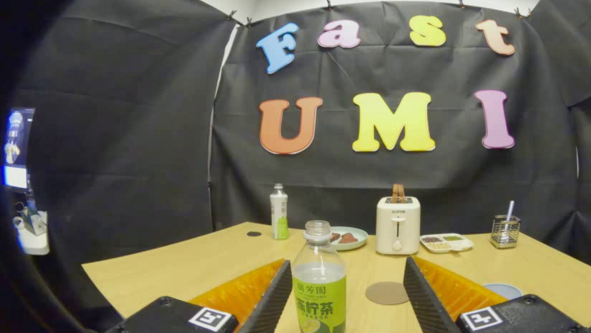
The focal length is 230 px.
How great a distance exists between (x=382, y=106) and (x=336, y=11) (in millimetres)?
729

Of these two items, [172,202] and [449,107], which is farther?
[172,202]

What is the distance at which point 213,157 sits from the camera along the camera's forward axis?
113.3 centimetres

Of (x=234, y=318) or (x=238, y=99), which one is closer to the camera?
(x=234, y=318)

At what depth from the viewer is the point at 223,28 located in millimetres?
1117

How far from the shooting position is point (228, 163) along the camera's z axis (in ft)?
3.68

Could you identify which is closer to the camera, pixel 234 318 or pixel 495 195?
pixel 234 318

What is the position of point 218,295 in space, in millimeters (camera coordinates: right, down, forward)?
(-44, 73, 95)

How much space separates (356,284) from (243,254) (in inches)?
13.21

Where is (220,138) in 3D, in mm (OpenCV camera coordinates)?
(-384, -158, 1117)

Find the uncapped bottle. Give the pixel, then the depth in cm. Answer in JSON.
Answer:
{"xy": [319, 293], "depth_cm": 19.7}

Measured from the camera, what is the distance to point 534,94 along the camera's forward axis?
1.863 feet

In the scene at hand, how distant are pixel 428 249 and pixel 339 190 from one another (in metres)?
0.45

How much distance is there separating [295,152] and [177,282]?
2.525 feet

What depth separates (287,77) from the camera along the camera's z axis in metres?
1.06

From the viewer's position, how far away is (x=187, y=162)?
1018 millimetres

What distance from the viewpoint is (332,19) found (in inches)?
39.22

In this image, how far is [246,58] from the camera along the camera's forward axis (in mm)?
1175
